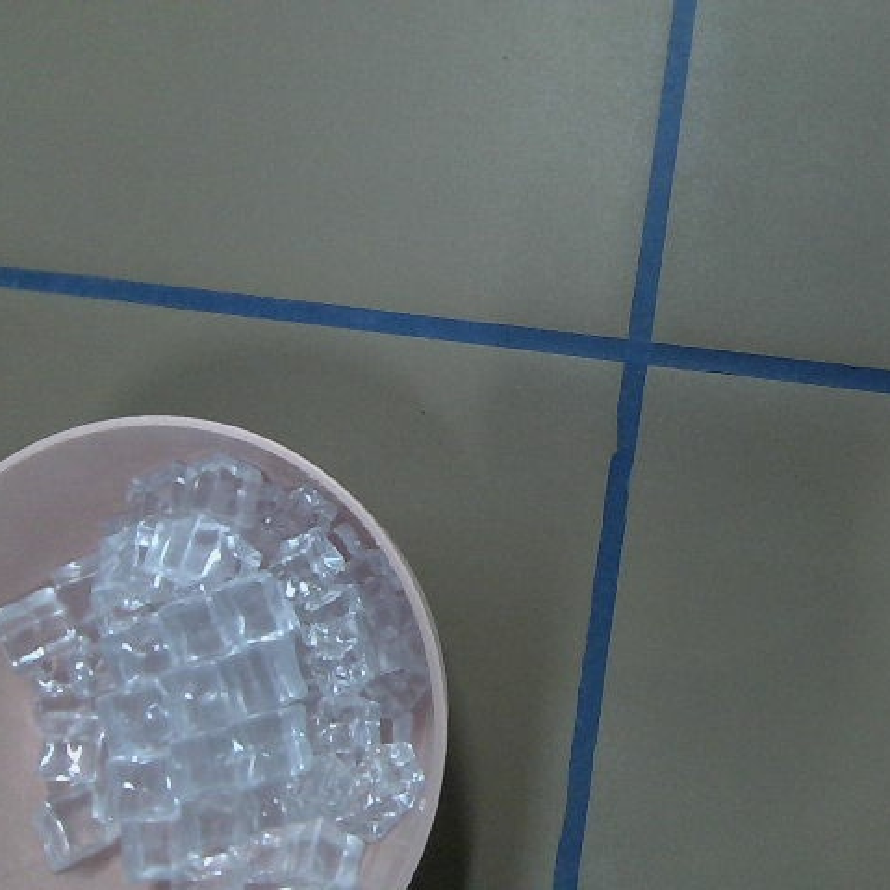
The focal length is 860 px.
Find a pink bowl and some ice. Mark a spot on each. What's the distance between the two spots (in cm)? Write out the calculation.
Pink bowl: at (36, 510), depth ≈ 31.5 cm
Ice: at (32, 625), depth ≈ 33.2 cm
Difference across the image ≈ 4.7 cm
Depth difference = 33.2 - 31.5 = 1.7 cm
Distance = sqrt(difference across the image^2 + depth difference^2) = sqrt(4.7^2 + 1.7^2) = 5.0 cm
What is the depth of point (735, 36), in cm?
38.1
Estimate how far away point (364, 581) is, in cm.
32.2
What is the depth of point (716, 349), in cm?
37.0
